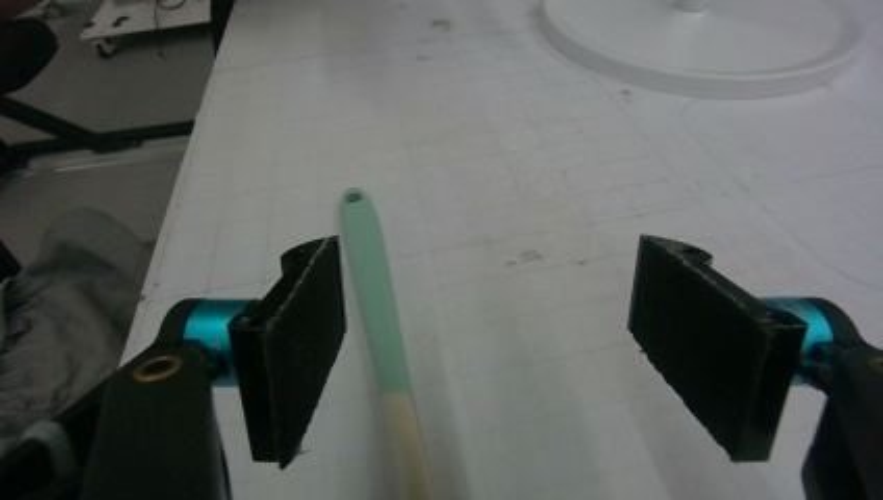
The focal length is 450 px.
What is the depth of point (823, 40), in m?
0.28
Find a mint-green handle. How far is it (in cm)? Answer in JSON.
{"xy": [363, 234], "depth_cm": 20.0}
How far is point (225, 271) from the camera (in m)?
0.19
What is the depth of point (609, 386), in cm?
15.2
